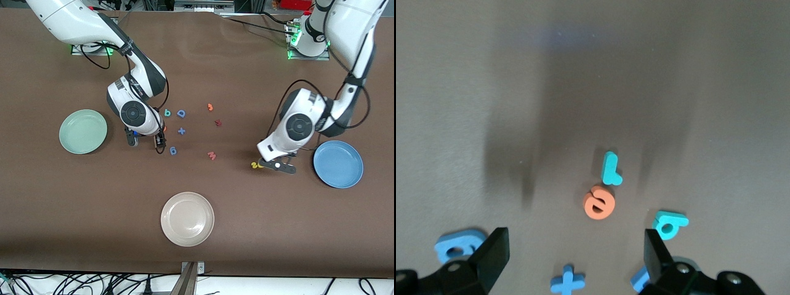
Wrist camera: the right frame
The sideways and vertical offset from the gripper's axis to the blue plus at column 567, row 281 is 1.2 cm to the left and 6.1 cm down.
